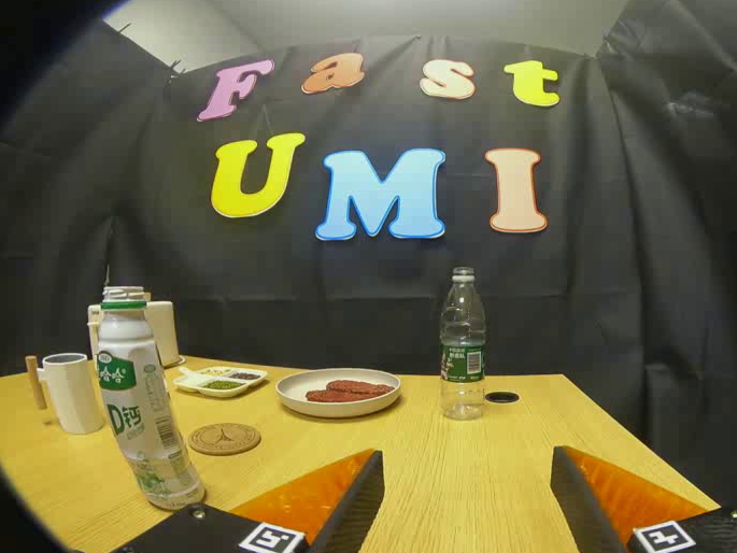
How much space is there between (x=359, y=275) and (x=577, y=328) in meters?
0.595

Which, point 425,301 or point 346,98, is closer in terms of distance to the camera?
point 425,301

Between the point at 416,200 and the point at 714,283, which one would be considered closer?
the point at 714,283

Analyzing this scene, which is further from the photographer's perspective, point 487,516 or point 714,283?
point 714,283

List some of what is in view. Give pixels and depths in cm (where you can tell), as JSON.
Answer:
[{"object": "clear water bottle", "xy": [464, 344]}, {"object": "white plate", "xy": [338, 391], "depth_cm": 53.8}, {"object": "white container", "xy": [160, 331]}, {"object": "white juice bottle", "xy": [142, 403]}, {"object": "white cup", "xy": [73, 394]}, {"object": "round brown coaster", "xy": [226, 438], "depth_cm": 36.6}]

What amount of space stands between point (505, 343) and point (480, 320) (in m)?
0.455

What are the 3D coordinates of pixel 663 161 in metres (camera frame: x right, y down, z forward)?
(0.757, -0.405, 0.670)

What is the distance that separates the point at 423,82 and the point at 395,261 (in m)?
0.731

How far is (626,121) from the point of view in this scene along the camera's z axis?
0.785 meters

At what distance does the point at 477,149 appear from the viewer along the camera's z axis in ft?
3.097

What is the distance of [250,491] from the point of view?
0.252 m

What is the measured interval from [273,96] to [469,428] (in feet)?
4.466

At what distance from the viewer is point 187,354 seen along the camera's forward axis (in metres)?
1.026

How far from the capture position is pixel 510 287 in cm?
85.0

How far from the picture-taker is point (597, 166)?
2.710ft

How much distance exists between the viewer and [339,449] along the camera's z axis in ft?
1.152

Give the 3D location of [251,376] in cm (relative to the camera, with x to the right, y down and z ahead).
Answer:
(-24.1, 20.9, 64.4)

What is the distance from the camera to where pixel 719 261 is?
49.5 centimetres
